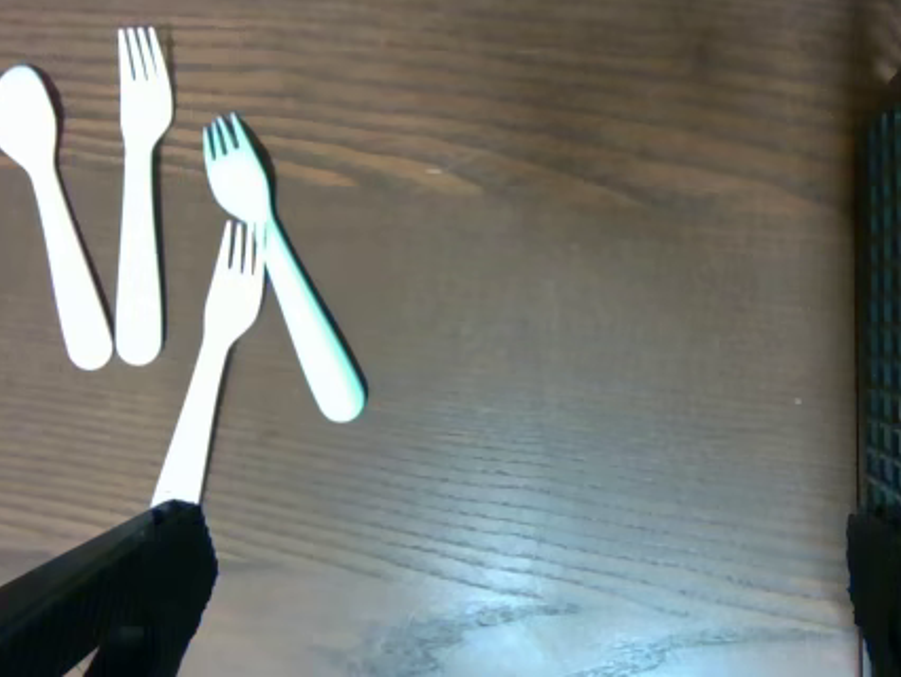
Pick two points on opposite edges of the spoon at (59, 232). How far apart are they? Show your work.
Physical size ≈ 15.9 cm
Endpoints: (6, 72), (103, 363)
Apparent size = √((103 - 6)² + (363 - 72)²) = 307 px
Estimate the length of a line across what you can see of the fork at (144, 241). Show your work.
Physical size ≈ 16.9 cm
Endpoints: (143, 365), (146, 28)
Apparent size = √((146 - 143)² + (365 - 28)²) = 337 px
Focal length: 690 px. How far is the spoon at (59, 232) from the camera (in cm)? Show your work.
Depth = focal length × physical size / apparent size = 690 × 15.9 / 307 = 35.7 cm
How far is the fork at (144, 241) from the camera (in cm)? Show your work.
Depth = focal length × physical size / apparent size = 690 × 16.9 / 337 = 34.6 cm
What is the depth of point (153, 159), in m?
0.340
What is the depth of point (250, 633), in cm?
32.1
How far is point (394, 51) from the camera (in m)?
0.331
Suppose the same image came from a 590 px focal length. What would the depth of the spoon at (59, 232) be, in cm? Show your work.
Depth = focal length × physical size / apparent size = 590 × 15.9 / 307 = 30.6 cm
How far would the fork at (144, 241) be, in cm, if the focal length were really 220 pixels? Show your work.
Depth = focal length × physical size / apparent size = 220 × 16.9 / 337 = 11.0 cm
